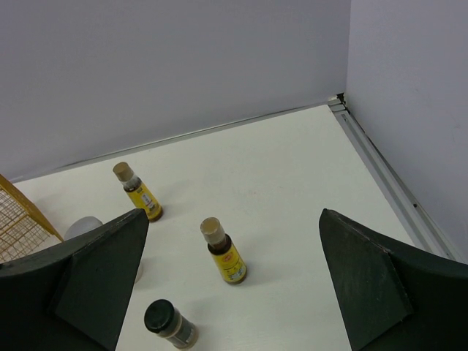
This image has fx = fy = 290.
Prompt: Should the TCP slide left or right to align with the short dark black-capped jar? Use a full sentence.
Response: To reach the short dark black-capped jar, the hand has to go left.

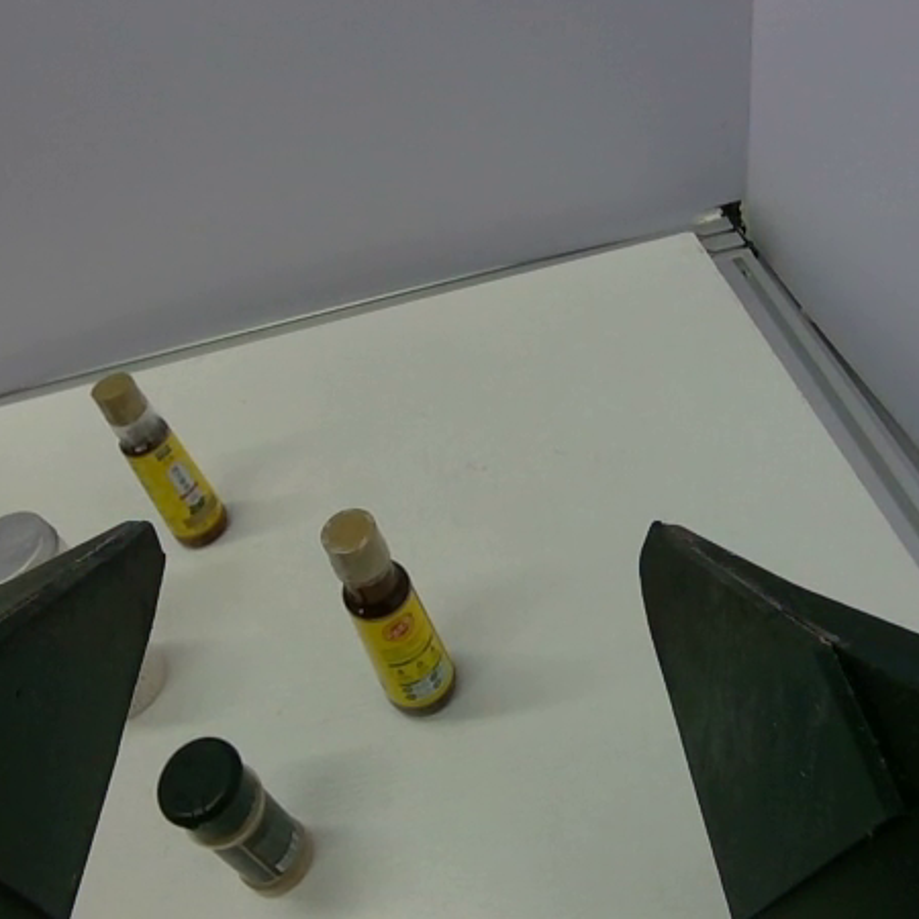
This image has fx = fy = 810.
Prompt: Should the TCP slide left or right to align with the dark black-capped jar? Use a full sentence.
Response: To reach the dark black-capped jar, the hand has to go left.

